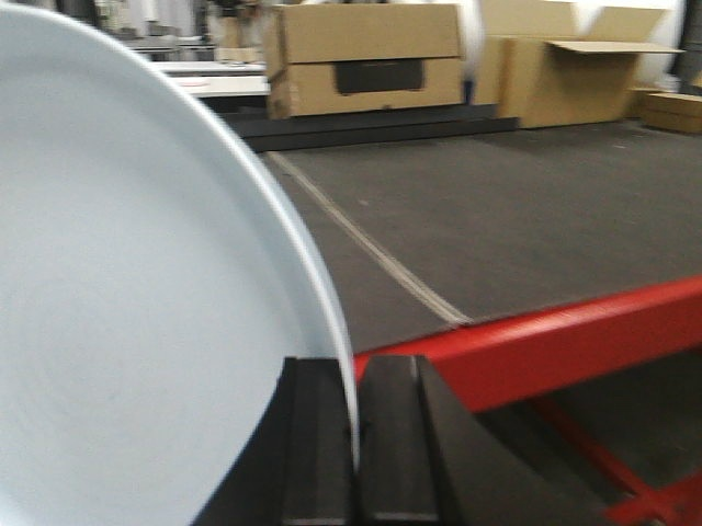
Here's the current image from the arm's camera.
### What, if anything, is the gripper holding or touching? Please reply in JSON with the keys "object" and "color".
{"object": "round, plate-like item", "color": "white"}

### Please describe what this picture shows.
The picture shows a round white object resembling a plate close to the camera at the gripper, with a dark surface edged by a red beam and several cardboard boxes in the background.

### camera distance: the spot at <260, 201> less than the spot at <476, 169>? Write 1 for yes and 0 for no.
1

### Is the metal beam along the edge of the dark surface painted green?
No, the beam is red.

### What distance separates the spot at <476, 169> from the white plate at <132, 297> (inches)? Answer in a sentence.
The straight-line distance between the spot at <476, 169> and the white plate at <132, 297> is 48.6 inches.

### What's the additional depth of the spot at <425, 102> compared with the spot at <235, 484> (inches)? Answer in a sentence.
The additional distance from the camera to the spot at <425, 102>, beyond the spot at <235, 484>, is 60.3 inches.

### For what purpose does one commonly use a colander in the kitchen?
A colander is commonly used to drain water from foods such as pasta or washed vegetables.

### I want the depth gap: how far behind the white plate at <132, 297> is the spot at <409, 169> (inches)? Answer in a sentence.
Measured from the camera, the spot at <409, 169> sits behind the white plate at <132, 297> by 45.7 inches.

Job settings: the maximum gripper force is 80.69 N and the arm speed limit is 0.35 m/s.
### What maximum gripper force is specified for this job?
The maximum gripper force specified is 80.69 N.

